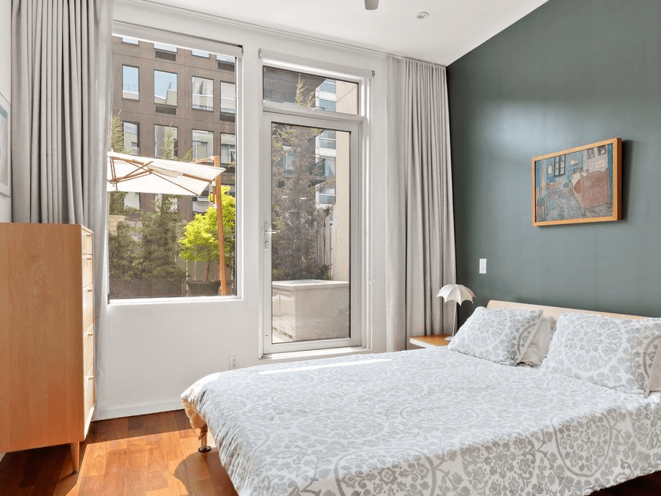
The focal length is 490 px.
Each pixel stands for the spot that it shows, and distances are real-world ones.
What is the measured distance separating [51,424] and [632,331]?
2.96m

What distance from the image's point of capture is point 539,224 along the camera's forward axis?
3464 millimetres

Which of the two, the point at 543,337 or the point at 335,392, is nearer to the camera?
the point at 335,392

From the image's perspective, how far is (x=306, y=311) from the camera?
4.17 metres

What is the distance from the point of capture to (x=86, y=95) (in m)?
3.36

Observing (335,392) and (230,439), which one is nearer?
(230,439)

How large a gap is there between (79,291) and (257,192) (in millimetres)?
1650

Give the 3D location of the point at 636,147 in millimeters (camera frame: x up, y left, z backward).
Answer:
(575, -1778, -2848)

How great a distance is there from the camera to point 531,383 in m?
2.45

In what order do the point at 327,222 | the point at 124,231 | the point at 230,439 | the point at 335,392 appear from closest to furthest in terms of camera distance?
1. the point at 230,439
2. the point at 335,392
3. the point at 124,231
4. the point at 327,222

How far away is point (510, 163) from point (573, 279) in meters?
1.05

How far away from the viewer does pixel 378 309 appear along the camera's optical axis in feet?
14.0

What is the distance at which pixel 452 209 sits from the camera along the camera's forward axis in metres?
4.44

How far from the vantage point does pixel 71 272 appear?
2556 mm

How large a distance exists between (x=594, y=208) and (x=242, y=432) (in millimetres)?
2505

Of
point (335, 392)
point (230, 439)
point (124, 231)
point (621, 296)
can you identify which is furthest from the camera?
point (124, 231)

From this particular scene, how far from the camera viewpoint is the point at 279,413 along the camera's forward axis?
2005mm

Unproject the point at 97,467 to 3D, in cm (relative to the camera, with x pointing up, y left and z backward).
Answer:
(-118, 124, -260)

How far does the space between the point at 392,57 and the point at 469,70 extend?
0.67 m

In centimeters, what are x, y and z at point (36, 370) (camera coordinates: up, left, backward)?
(-62, 146, -247)

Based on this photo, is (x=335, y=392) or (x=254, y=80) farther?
(x=254, y=80)

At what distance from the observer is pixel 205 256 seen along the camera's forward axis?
12.5 ft

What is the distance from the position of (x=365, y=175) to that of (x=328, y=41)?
1.11 meters
